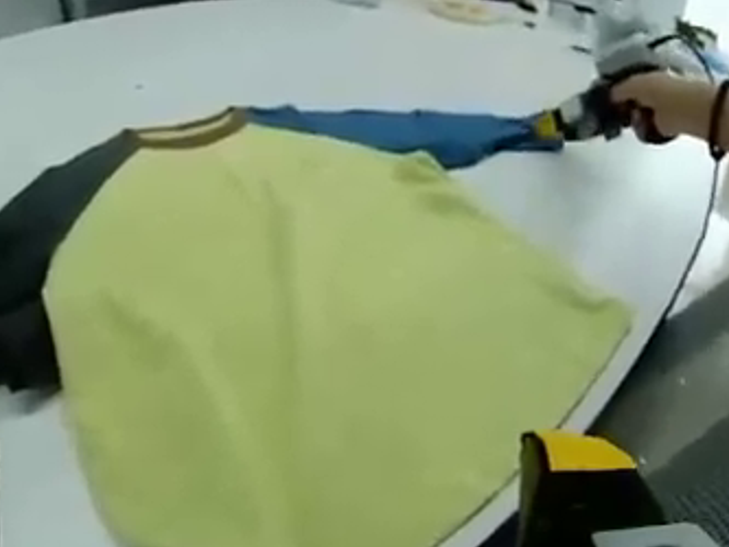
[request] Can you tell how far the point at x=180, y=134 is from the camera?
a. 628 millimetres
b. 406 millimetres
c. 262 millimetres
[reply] b. 406 millimetres
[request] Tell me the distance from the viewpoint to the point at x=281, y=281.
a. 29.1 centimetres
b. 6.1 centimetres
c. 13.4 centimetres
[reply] a. 29.1 centimetres
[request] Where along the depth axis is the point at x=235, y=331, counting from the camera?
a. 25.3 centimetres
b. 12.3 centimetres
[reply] a. 25.3 centimetres
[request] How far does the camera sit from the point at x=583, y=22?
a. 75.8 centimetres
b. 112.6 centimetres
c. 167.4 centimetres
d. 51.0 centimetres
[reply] c. 167.4 centimetres
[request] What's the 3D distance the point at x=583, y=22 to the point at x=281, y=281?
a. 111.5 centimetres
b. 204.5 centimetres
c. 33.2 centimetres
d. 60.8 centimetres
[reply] b. 204.5 centimetres
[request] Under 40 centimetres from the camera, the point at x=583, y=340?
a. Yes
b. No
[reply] a. Yes
